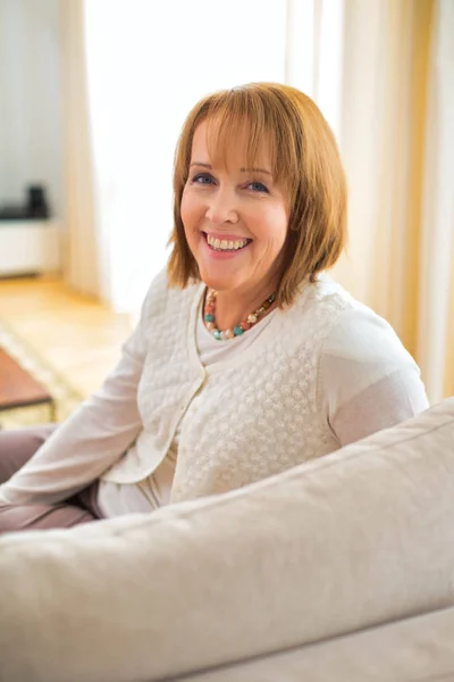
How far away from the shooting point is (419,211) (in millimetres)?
2377

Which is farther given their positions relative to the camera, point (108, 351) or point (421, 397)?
point (108, 351)

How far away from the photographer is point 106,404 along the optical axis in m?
1.46

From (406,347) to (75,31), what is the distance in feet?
11.5

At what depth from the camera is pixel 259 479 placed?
1088 mm

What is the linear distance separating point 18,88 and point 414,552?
232 inches

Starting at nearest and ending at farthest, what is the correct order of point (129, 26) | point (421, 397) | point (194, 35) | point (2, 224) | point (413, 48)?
1. point (421, 397)
2. point (413, 48)
3. point (194, 35)
4. point (129, 26)
5. point (2, 224)

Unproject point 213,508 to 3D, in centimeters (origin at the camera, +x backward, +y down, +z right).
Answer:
(-61, 14, -1)

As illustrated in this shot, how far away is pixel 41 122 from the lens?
590cm

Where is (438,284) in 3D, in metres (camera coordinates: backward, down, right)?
(-2.26, -0.17, 0.66)

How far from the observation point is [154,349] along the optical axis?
135cm

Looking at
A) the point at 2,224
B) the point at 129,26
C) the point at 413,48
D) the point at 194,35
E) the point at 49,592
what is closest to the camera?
the point at 49,592

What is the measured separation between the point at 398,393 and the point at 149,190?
3.45 metres

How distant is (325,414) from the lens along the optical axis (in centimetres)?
104

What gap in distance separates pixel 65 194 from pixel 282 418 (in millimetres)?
4814

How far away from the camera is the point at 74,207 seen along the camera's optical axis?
5.29 m

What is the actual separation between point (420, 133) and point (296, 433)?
1.57 m

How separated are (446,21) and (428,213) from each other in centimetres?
54

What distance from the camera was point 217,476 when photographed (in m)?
1.10

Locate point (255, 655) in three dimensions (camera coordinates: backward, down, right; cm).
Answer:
(-55, 24, 2)

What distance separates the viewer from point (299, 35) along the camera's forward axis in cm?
261

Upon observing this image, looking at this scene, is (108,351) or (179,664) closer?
(179,664)

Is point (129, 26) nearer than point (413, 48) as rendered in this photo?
No
